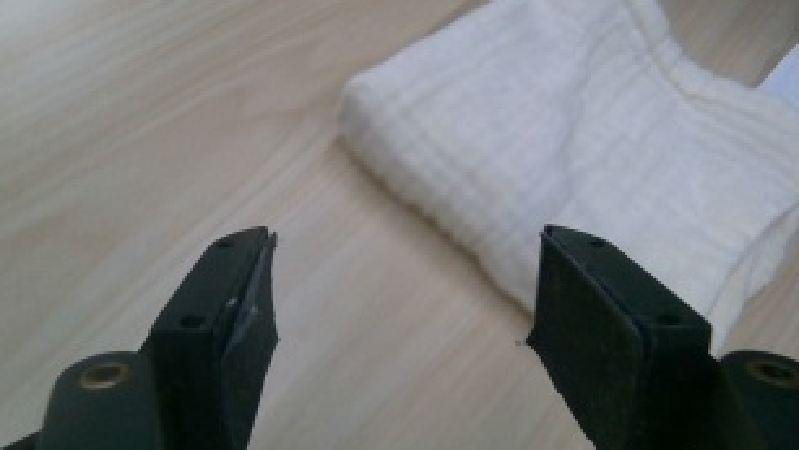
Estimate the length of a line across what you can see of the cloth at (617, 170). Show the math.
Real size ≈ 14.7 cm
Opposite edges: (455, 23), (752, 293)
Apparent size = √((752 - 455)² + (293 - 23)²) = 401 px
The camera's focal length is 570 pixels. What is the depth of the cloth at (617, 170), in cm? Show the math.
Distance from the camera = focal length · real size / apparent size = 570 · 14.7 / 401 = 20.9 cm
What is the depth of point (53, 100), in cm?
19.4
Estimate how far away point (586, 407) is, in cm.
8.2
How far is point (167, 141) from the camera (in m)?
0.194
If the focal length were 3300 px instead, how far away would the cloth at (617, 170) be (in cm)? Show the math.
Distance from the camera = focal length · real size / apparent size = 3300 · 14.7 / 401 = 121.0 cm
